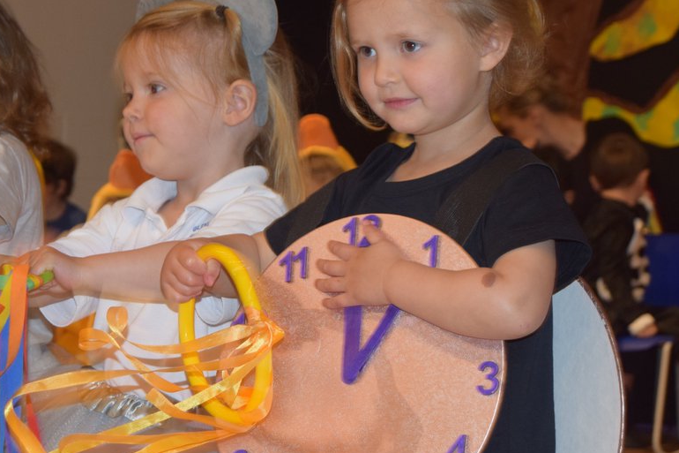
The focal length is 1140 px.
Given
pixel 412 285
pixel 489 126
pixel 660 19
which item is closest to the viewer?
pixel 412 285

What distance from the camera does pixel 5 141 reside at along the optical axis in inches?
85.0

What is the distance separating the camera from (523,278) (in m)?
1.31

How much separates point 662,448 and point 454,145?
4340mm

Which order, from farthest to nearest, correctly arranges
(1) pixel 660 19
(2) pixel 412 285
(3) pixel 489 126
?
(1) pixel 660 19
(3) pixel 489 126
(2) pixel 412 285

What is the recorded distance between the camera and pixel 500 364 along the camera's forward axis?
1.34 meters

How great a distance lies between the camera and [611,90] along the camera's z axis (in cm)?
598

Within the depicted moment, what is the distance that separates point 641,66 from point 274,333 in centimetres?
484

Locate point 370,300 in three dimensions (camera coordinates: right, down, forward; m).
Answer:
(0.04, 0.09, 1.39)

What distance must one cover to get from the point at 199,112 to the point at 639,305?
3.94 metres

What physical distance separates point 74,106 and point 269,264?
4903 mm

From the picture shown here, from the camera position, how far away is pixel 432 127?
5.01 ft

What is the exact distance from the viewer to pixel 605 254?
5261mm

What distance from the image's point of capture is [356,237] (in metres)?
1.46

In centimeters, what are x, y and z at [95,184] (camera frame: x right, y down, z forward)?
(-137, -24, 638)

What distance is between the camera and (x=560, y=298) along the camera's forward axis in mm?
1520

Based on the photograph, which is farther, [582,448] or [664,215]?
[664,215]

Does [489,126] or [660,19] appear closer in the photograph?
[489,126]

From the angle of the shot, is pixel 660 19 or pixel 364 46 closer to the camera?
pixel 364 46

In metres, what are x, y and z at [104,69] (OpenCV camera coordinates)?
(-1.34, -0.89, 6.42)

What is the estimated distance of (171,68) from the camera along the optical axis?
181 centimetres

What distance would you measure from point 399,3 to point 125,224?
2.16 ft

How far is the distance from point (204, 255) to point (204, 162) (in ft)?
1.37
